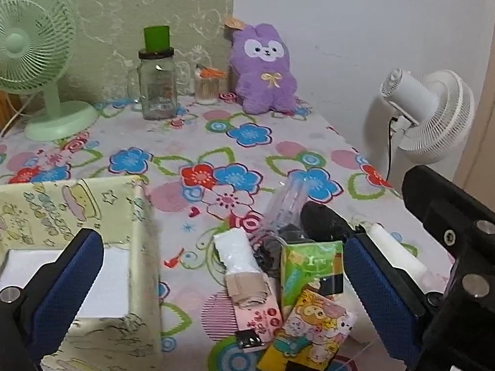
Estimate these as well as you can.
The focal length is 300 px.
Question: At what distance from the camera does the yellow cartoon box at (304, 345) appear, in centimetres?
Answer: 18.9

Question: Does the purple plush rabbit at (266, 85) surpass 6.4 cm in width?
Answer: yes

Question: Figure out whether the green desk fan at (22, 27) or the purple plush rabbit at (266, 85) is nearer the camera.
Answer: green desk fan

